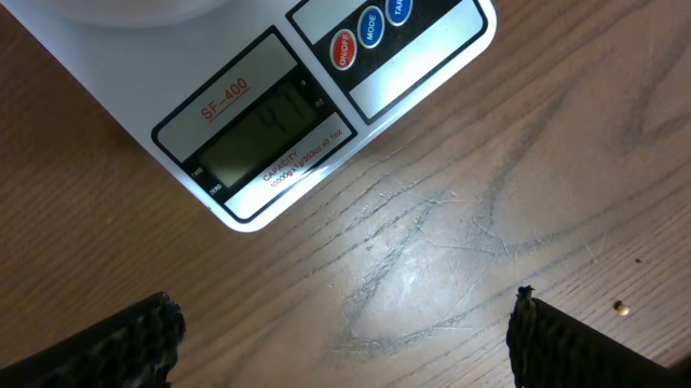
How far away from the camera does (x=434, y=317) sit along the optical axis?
201mm

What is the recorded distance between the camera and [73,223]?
0.555ft

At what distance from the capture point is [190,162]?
0.15 m

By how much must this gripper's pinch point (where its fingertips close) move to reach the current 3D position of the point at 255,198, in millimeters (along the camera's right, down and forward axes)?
(-41, -32, 63)

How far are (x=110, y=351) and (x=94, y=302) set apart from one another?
13.9cm

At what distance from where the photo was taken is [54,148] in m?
0.16

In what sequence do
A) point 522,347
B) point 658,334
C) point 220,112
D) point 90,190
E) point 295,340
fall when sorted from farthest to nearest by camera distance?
point 658,334 → point 295,340 → point 90,190 → point 220,112 → point 522,347

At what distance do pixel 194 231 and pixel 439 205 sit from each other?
4.98 inches

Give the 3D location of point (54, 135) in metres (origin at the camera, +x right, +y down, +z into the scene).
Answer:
(-0.134, -0.027, 0.159)

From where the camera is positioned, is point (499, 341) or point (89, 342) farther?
point (499, 341)

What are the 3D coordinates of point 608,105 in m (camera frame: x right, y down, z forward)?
(0.135, -0.046, 0.180)

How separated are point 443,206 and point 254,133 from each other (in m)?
0.10

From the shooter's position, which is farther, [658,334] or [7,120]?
[658,334]

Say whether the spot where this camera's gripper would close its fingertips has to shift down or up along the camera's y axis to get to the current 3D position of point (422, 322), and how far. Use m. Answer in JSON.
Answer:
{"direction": "down", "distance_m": 0.040}

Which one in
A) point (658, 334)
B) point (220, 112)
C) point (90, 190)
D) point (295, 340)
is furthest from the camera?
point (658, 334)

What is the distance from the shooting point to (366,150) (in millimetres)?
174

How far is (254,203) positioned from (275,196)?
0.033ft

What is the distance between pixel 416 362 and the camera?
0.21 meters

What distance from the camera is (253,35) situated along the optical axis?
13.6 centimetres

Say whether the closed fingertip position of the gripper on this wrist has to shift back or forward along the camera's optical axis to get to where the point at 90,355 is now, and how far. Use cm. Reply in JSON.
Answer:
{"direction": "back", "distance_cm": 3.0}

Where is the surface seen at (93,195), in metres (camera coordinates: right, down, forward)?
(-0.122, 0.001, 0.167)

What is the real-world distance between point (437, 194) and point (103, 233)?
16.9cm

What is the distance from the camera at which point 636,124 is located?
184 mm

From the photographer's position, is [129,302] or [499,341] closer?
[129,302]

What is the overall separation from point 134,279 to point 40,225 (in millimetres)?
50

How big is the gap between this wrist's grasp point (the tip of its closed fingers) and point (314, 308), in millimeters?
103

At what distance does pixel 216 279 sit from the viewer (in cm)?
18.3
